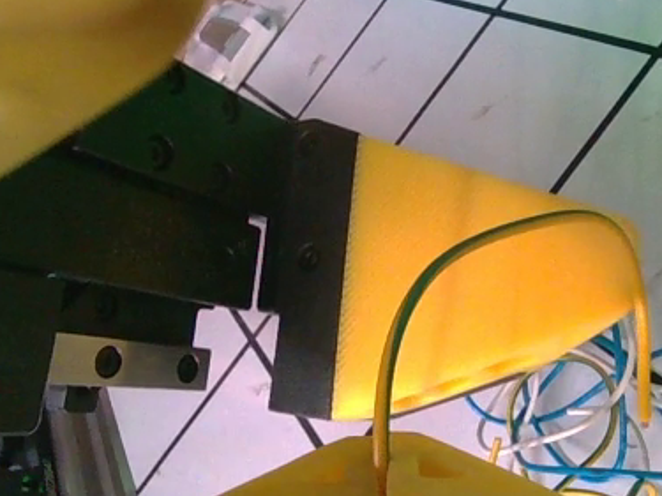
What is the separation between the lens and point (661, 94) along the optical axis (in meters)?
0.241

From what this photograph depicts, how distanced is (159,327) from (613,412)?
134 millimetres

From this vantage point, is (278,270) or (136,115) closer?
(136,115)

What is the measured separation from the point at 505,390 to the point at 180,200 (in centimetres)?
14.2

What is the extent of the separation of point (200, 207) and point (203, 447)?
22.6cm

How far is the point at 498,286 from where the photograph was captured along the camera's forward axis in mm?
121

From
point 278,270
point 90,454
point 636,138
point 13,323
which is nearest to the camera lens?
point 13,323

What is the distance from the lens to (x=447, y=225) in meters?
0.131

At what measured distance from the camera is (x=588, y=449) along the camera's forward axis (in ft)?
0.668

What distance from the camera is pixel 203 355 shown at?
0.150m

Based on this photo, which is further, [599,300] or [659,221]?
[659,221]

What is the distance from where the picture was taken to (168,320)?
145 millimetres

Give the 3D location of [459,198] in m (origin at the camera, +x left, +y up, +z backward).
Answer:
(-0.024, 0.009, -0.131)

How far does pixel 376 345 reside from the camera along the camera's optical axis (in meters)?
0.133

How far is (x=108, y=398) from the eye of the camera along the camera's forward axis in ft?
1.396

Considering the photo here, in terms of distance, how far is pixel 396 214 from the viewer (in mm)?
137

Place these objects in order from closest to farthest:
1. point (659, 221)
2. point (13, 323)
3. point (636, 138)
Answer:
point (13, 323) < point (659, 221) < point (636, 138)

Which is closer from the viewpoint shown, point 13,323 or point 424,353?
point 13,323

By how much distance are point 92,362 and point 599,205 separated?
0.180m

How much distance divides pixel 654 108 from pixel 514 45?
0.285ft

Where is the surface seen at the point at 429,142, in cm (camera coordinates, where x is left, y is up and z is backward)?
(-4.6, 4.9, -32.1)

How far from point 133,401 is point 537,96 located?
0.276m

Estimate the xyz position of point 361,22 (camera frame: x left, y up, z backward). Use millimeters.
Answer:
(-18, 137, -418)
